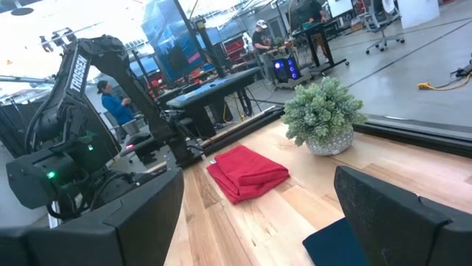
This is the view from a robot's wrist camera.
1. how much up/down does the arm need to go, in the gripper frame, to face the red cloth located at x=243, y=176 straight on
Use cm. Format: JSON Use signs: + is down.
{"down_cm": 18.8}
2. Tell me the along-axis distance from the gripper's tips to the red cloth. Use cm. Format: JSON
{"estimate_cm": 31.4}
